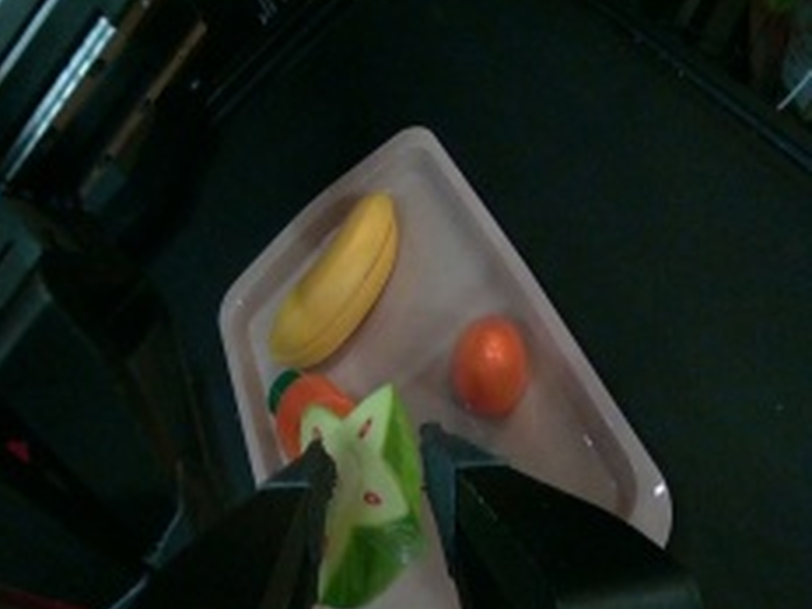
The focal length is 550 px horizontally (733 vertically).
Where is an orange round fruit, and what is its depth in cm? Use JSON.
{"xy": [495, 365], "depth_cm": 21.9}
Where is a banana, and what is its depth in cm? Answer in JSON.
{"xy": [344, 271], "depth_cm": 26.9}
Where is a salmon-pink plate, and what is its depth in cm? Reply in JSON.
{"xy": [572, 453], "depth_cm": 22.0}
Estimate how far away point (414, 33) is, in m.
0.351
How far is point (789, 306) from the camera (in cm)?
20.7
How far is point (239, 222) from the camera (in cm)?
35.7
